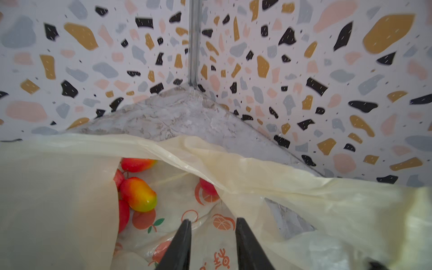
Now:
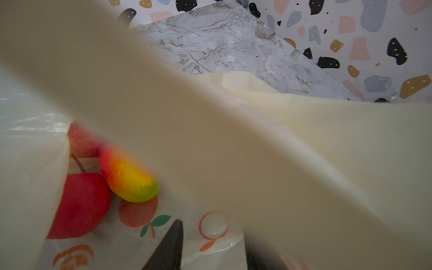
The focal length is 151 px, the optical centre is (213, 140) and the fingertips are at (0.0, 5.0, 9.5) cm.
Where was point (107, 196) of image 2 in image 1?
[127, 212]
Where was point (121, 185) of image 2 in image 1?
[138, 201]
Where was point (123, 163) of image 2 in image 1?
[138, 189]
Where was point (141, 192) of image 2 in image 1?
[149, 203]
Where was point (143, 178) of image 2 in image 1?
[150, 195]
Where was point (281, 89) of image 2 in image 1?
[220, 137]
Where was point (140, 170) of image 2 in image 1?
[148, 191]
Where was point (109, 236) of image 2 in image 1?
[128, 237]
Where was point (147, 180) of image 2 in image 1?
[151, 197]
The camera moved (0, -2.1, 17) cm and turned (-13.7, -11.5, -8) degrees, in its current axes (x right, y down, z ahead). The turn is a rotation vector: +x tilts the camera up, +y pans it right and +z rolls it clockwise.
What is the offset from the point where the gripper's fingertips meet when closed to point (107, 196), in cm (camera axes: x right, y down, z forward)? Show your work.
Same point in image 1: (127, 212)
Lens distortion: small
Without the rotation = (127, 212) rotated by (13.7, 11.5, 8) degrees = (162, 159)
Disparity in x = 162 - 107 = 55 px
Pixels from centre = 162 - 213 = -51 px
Depth = (focal length * move right - pixels from centre * move ahead) / disparity = (151 * 0 - (-51) * 17) / 55 = (0 - (-867)) / 55 = 867 / 55 = 15.8 cm
Right of the camera ≈ -11.1 cm
Down from the camera ≈ 5.4 cm
From the fingertips = (right, down, depth) - fingertips = (-11.1, 5.4, 15.8) - (0.0, 5.0, 9.5) = (-11.1, 0.4, 6.3) cm
Between the fingers? no
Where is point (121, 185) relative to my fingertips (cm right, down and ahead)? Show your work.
Same point in image 1: (138, 201)
Lens distortion: small
Without the rotation = (138, 201) rotated by (13.7, 11.5, 8) degrees = (171, 152)
Disparity in x = 171 - 121 = 50 px
Pixels from centre = 171 - 213 = -42 px
Depth = (focal length * move right - pixels from centre * move ahead) / disparity = (151 * 0 - (-42) * 17) / 50 = (0 - (-714)) / 50 = 714 / 50 = 14.3 cm
Right of the camera ≈ -8.7 cm
Down from the camera ≈ 3.9 cm
From the fingertips = (right, down, depth) - fingertips = (-8.7, 3.9, 14.3) - (0.0, 5.0, 9.5) = (-8.7, -1.1, 4.8) cm
Between the fingers? no
